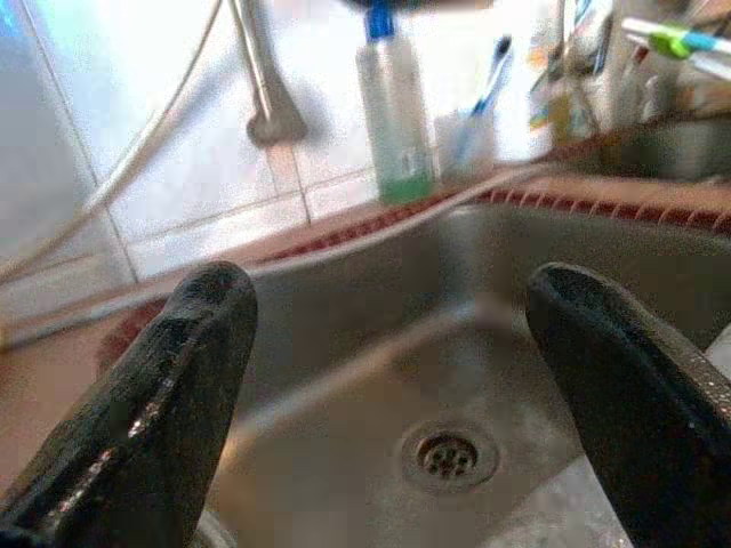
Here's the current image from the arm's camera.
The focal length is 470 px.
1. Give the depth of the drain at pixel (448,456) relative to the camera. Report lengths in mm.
Looks like 387 millimetres.
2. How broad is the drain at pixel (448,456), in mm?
About 79 millimetres, judging by the image.
